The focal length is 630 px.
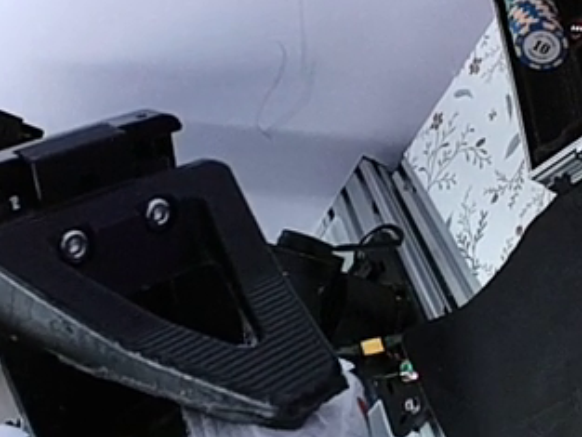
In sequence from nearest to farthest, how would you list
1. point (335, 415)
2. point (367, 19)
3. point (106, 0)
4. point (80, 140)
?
point (335, 415) → point (80, 140) → point (106, 0) → point (367, 19)

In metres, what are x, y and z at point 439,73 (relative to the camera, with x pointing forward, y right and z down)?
(0.629, 0.151, -0.150)

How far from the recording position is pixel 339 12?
582 mm

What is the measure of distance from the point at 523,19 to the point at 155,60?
34.0cm

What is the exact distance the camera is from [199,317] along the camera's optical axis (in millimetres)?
147

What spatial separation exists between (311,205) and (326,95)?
13.5 centimetres

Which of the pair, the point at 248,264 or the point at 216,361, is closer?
the point at 216,361

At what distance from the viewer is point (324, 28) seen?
23.26 inches

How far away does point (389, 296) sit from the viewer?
1.626 ft

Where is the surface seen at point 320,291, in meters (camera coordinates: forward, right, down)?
(0.447, 0.021, 0.051)

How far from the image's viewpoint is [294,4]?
0.575m

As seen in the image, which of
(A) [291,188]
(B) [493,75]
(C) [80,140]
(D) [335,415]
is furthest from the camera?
(A) [291,188]

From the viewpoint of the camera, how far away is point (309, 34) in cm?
59.4

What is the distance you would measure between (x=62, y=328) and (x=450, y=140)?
0.475 meters

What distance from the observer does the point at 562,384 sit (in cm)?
34.3

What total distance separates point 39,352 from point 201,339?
0.148ft

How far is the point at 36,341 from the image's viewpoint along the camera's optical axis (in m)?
0.121

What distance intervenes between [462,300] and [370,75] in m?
0.268

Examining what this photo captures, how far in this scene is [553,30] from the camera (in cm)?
41.1

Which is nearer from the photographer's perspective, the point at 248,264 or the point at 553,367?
the point at 248,264

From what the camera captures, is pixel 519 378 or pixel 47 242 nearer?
pixel 47 242

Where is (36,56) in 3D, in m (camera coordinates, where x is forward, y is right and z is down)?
(0.566, -0.247, -0.156)
